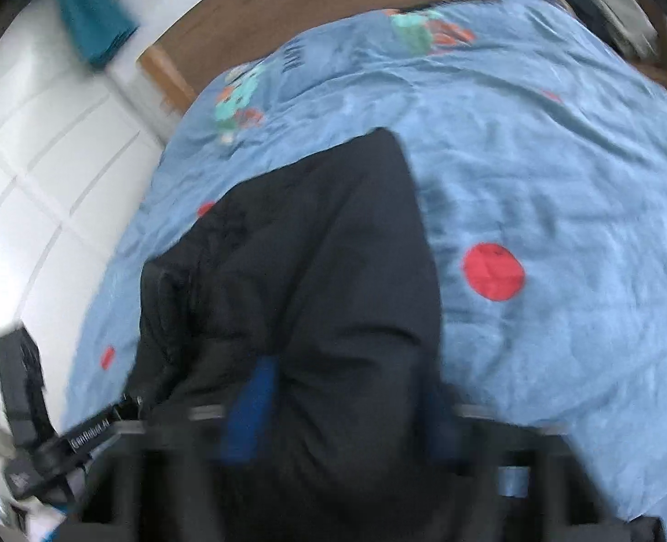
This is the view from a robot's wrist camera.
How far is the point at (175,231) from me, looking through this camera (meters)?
0.418
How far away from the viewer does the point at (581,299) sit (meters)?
0.119
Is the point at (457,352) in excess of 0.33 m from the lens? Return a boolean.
false
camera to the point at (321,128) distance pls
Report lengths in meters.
0.386
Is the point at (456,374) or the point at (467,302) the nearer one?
point at (456,374)
